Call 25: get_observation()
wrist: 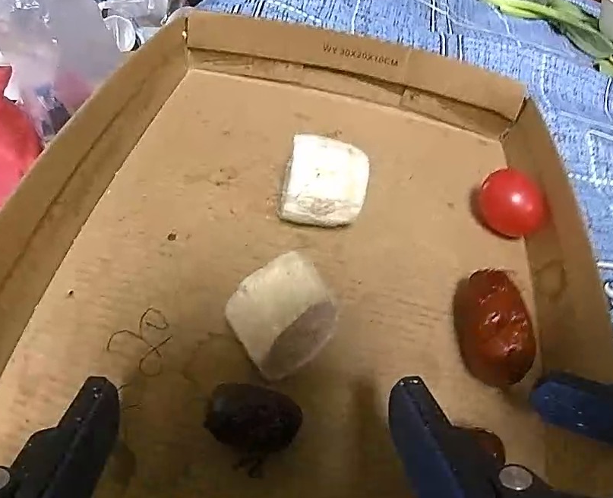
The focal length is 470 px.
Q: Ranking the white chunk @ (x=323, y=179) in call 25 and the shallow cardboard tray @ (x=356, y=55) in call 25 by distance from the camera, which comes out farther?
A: The shallow cardboard tray.
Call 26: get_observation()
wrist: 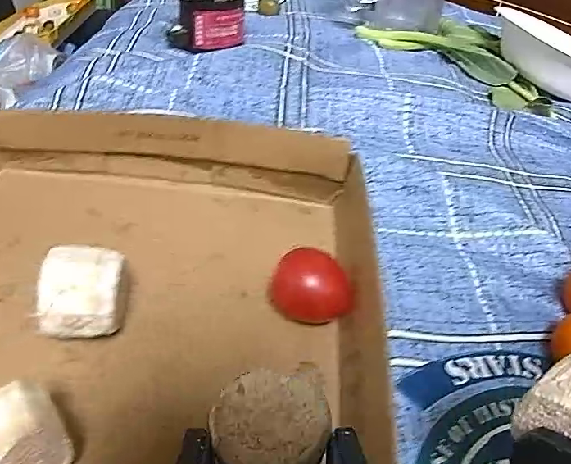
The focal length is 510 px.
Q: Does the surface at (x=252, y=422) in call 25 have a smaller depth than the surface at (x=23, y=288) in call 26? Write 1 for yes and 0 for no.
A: 1
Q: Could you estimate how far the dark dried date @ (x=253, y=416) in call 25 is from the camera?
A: About 118 millimeters.
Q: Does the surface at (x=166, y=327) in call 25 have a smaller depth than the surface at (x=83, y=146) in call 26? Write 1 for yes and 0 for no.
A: 1
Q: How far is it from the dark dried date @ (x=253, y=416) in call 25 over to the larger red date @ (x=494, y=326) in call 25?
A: About 84 millimeters.
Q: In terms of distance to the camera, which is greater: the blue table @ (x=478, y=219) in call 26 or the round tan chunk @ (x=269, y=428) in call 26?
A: The blue table.
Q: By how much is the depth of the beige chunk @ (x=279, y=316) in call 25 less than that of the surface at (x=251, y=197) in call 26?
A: 137 millimeters.
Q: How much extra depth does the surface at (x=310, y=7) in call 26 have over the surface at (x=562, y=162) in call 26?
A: About 192 millimeters.
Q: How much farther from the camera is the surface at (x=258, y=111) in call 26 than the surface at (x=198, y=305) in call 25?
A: 162 millimeters.
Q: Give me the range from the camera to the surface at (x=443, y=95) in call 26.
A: About 394 millimeters.
